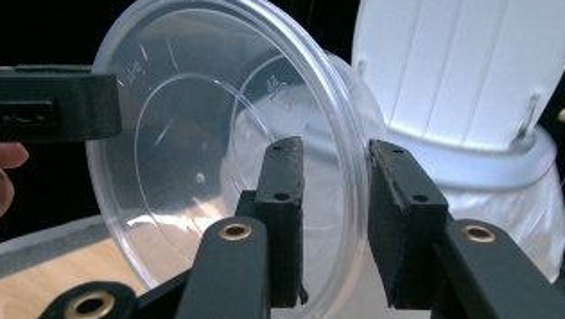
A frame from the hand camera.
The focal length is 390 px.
Which one is deeper in the image, the spot at pixel (60, 276) or the tub near (194, 124)?
The spot at pixel (60, 276).
Which one is deeper in the image, the spot at pixel (356, 2) or the spot at pixel (51, 276)?
The spot at pixel (356, 2).
Which one is deeper in the image, the spot at pixel (18, 128) or the spot at pixel (533, 117)?
The spot at pixel (533, 117).
Which one is deeper in the image, the spot at pixel (86, 262) or the spot at pixel (121, 43)?
The spot at pixel (86, 262).
What's the 3D distance the tub near (194, 124) to the spot at pixel (51, 276)? A rough figure will do.
389 mm.
